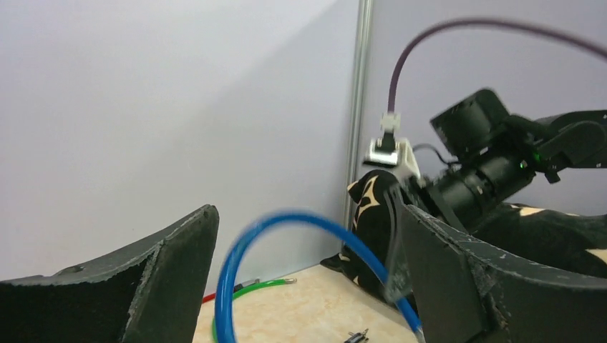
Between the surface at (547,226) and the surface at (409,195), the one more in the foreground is the surface at (409,195).
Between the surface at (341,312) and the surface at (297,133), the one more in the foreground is the surface at (341,312).
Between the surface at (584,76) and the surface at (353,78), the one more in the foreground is the surface at (584,76).
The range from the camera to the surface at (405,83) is 89.0 cm.
